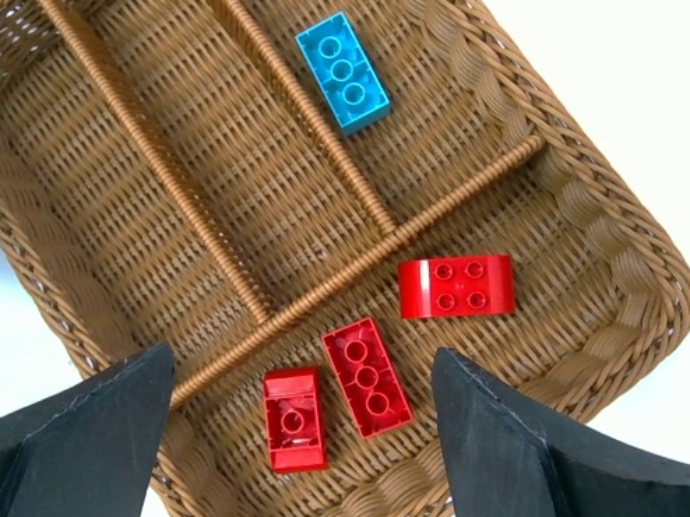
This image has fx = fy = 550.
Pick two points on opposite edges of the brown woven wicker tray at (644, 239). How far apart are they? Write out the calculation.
Physical size: about 29.5 cm
Edges: (64, 346), (519, 49)
Size in the image = sqrt((519 - 64)^2 + (346 - 49)^2) = 543 px
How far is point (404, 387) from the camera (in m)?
0.334
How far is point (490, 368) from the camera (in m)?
0.329
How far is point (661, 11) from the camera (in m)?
0.327
